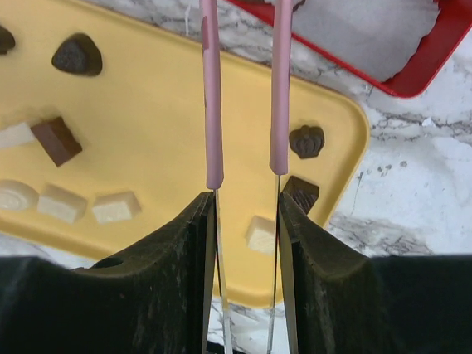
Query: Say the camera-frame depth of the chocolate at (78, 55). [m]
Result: 0.223 m.
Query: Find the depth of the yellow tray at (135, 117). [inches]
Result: Maybe 10.1 in.
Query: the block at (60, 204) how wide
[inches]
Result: Probably around 1.0 in.
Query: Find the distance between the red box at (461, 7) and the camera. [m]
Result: 0.181 m from the camera.
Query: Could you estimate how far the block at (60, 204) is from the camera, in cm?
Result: About 27.7 cm from the camera.
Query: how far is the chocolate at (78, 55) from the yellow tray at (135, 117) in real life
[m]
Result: It's about 0.058 m.
